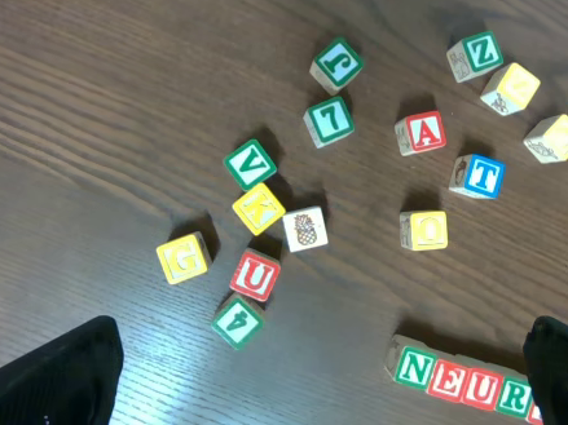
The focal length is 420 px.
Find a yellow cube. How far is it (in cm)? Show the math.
Pixel: (183, 255)
Edge pixels: (177, 240), (192, 277)
Size in the image = √((192 - 177)² + (277 - 240)²) = 40 px
Actual size ≈ 3.0 cm
Depth = focal length × actual size / size in the image = 420 × 3.0 / 40 = 31.5 cm
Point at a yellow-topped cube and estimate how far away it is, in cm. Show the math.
Pixel: (514, 84)
Edge pixels: (493, 77), (527, 103)
Size in the image = √((527 - 493)² + (103 - 77)²) = 43 px
Actual size ≈ 3.5 cm
Depth = focal length × actual size / size in the image = 420 × 3.5 / 43 = 34.2 cm
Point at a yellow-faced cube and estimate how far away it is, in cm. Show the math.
Pixel: (258, 207)
Edge pixels: (246, 192), (271, 224)
Size in the image = √((271 - 246)² + (224 - 192)²) = 41 px
Actual size ≈ 3.0 cm
Depth = focal length × actual size / size in the image = 420 × 3.0 / 41 = 30.7 cm
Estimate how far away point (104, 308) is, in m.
0.333
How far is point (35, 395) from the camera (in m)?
0.068
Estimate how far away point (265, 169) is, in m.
0.321
